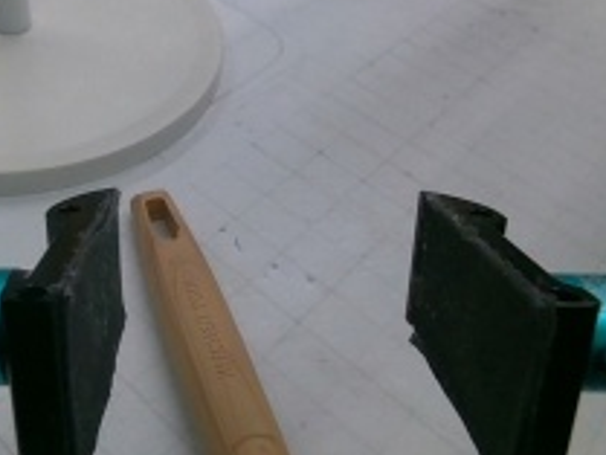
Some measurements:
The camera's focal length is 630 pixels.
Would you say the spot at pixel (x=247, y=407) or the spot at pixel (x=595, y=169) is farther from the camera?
spot at pixel (x=595, y=169)
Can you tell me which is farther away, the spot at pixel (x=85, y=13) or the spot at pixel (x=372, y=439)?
spot at pixel (x=85, y=13)
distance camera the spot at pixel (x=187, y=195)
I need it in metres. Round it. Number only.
0.25
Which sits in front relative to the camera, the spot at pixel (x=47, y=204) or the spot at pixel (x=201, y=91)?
spot at pixel (x=47, y=204)
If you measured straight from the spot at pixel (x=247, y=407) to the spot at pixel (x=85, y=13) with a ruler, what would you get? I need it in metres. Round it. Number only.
0.23
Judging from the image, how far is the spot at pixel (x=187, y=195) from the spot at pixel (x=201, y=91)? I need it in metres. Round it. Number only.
0.06
